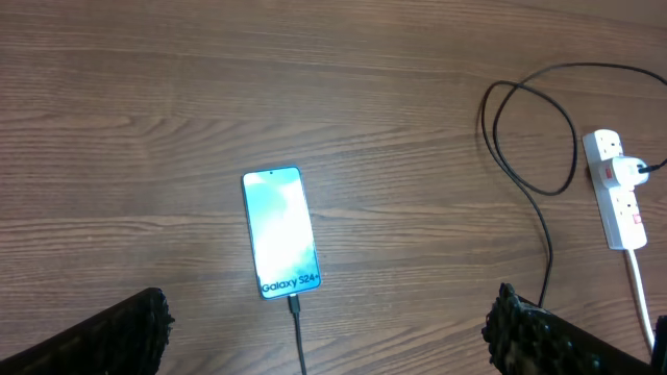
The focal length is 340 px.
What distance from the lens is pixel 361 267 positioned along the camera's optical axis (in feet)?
1.476

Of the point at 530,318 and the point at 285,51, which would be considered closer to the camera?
the point at 530,318

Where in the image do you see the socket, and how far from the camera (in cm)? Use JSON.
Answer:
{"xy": [615, 203], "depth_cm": 56.1}

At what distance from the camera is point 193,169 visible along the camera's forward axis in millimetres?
418

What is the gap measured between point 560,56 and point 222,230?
0.678 metres

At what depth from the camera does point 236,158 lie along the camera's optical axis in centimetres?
43.5

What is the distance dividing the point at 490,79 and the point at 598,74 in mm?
265

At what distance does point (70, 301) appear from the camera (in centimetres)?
35.7

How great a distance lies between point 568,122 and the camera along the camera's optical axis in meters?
0.607

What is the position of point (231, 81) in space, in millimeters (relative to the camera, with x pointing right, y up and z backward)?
(-138, 143, -455)

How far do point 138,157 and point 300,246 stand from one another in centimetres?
22.3

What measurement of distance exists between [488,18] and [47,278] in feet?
2.467

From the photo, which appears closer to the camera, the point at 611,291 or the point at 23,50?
the point at 23,50

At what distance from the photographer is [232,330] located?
0.393 meters

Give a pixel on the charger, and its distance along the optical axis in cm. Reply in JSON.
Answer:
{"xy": [299, 333], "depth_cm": 41.0}

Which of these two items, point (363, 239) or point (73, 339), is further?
point (363, 239)

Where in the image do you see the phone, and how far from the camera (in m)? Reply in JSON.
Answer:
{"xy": [278, 231], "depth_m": 0.422}

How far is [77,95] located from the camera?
400mm

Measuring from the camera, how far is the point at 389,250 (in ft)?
1.526

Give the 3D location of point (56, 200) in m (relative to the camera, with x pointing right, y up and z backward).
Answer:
(-0.308, -0.014, -0.372)
